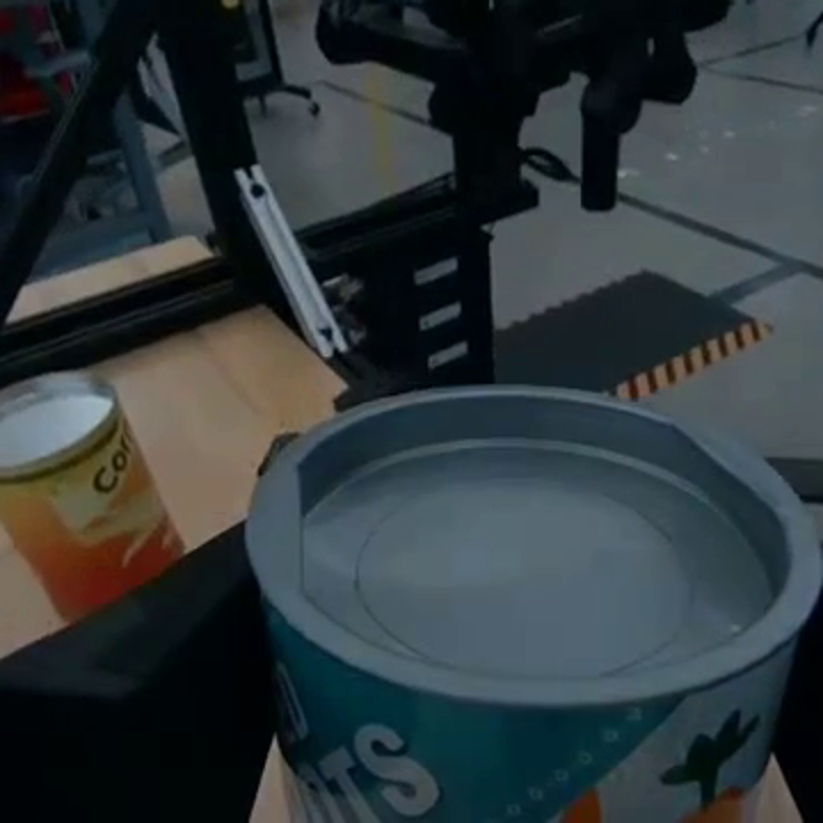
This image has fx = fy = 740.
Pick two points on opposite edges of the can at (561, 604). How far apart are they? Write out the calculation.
Real size ≈ 5.5 cm
Edges: (266, 604), (812, 604)
Size in pixels = 812 - 266 = 546 px
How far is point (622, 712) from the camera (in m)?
0.063
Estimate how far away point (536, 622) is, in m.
0.085
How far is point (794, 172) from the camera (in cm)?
296.2
